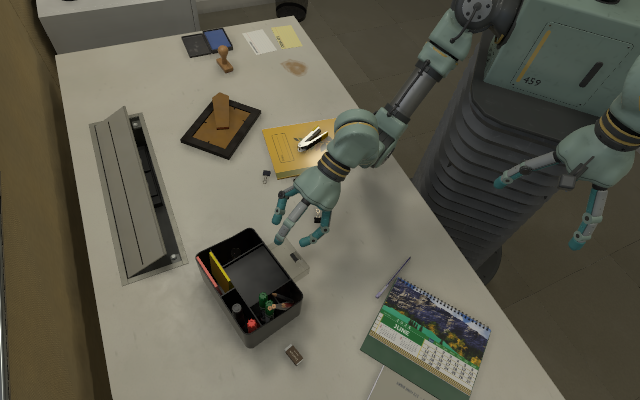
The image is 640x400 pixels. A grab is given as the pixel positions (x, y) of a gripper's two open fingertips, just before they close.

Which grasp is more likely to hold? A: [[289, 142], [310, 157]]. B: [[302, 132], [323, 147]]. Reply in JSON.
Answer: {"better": "B", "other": "off_balance"}

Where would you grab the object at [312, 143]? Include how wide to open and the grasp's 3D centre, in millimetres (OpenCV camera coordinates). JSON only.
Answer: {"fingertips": [[301, 135], [322, 146]], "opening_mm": 69, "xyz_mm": [-22, -164, 1098]}

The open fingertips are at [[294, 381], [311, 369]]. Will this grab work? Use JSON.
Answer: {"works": false, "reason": "misses"}

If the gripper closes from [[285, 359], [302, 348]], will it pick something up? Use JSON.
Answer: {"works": true}

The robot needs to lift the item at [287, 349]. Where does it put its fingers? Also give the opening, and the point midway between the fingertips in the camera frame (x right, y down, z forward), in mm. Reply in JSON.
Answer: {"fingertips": [[285, 362], [302, 346]], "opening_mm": 45, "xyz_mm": [-52, 308, 783]}

